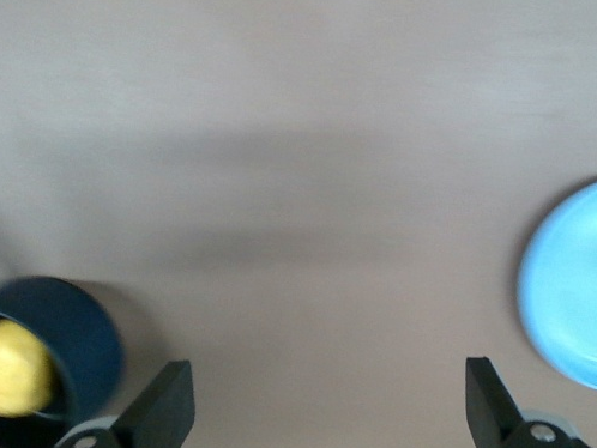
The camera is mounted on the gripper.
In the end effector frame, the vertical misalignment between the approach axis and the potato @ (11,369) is 121 millimetres down.
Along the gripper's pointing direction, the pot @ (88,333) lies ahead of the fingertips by 239 millimetres.
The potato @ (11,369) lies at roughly 409 millimetres from the camera.
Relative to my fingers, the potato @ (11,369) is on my left.
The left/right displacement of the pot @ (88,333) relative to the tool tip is 229 millimetres to the left.
